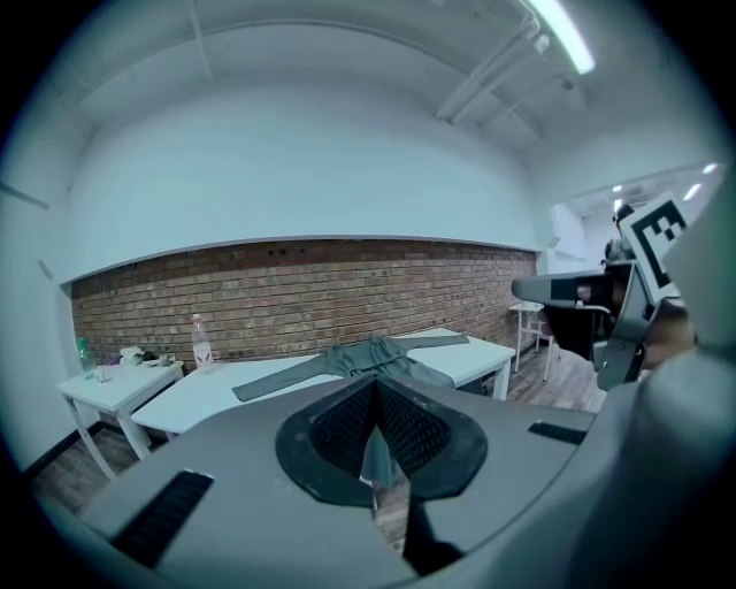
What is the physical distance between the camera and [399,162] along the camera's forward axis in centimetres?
108.3

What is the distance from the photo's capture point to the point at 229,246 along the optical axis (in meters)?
0.86

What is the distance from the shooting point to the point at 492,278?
1.59 metres

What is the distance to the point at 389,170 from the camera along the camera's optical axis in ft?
3.46

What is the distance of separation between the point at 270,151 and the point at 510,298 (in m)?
2.59

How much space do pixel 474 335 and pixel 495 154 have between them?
7.213ft

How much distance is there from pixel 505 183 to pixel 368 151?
5.696 ft

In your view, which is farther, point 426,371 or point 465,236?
point 465,236

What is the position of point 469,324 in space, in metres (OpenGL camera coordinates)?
(0.902, -0.304, -1.462)

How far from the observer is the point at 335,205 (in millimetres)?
941

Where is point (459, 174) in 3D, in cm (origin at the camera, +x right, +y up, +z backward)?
(78.4, 106.3, -128.2)

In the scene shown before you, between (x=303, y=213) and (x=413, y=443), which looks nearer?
(x=413, y=443)

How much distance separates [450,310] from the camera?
4.531 ft

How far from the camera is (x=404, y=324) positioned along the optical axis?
1237mm

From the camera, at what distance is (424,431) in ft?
0.21

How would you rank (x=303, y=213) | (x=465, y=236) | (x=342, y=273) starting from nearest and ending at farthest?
(x=303, y=213) → (x=342, y=273) → (x=465, y=236)

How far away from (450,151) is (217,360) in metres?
2.46

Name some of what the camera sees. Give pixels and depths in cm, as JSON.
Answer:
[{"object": "garment", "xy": [368, 359], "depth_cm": 78.6}]
